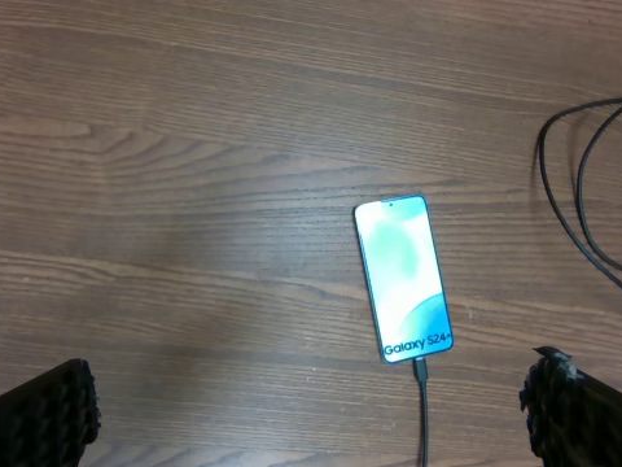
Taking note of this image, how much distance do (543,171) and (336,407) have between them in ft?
1.080

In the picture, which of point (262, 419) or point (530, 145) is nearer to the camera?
point (262, 419)

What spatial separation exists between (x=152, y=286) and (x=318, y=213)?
0.557 feet

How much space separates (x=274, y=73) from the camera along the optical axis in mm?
415

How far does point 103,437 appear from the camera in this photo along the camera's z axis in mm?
367

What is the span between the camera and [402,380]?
42.0 cm

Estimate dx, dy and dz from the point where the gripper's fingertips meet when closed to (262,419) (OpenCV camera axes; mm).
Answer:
(-42, 141, 298)

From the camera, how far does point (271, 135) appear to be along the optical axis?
410mm

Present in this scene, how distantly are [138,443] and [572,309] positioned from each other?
1.503 feet

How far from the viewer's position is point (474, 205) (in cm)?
44.5

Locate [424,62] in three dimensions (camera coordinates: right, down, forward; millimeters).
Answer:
(118, -179, 444)

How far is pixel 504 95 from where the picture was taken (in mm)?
459

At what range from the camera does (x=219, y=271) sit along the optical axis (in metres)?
0.394

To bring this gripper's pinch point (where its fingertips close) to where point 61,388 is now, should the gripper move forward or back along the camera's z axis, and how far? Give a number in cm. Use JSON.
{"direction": "back", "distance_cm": 1.7}

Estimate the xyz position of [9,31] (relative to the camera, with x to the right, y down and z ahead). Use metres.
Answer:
(-0.274, -0.184, 0.372)

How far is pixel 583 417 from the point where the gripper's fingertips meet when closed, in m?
0.057

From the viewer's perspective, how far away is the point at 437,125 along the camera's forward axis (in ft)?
1.452

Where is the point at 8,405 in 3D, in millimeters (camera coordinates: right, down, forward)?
(-49, 28, 67)

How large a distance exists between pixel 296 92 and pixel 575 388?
0.381 m

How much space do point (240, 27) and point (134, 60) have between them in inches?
4.20

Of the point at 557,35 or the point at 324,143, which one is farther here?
the point at 557,35

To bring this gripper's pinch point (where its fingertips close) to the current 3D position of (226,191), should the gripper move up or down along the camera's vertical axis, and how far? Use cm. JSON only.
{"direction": "up", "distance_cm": 7.4}

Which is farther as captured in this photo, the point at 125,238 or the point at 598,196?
the point at 598,196

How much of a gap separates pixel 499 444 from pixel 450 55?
409 millimetres

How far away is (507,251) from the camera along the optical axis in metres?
0.448
